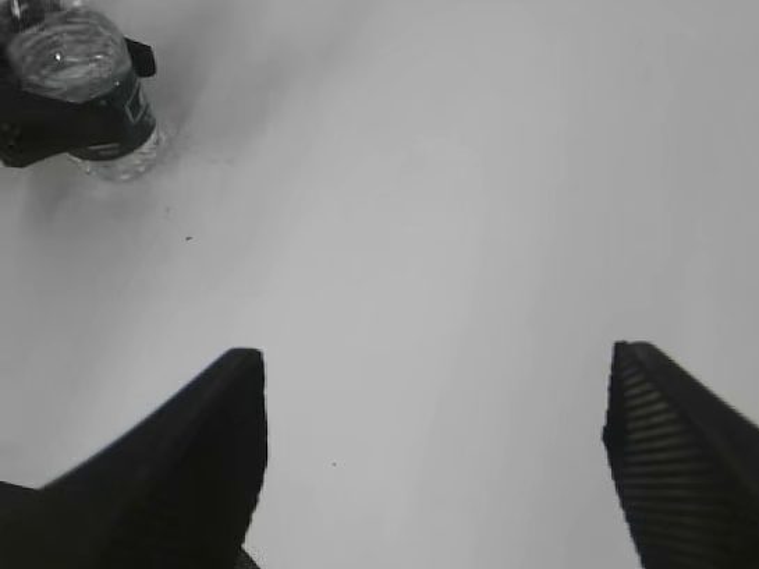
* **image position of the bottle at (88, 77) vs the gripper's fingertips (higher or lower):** Higher
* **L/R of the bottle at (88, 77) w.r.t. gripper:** Left
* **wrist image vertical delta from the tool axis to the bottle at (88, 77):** 0.3 cm up
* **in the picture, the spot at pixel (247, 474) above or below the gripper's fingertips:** Below
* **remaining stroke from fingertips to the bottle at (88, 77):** 29.9 cm
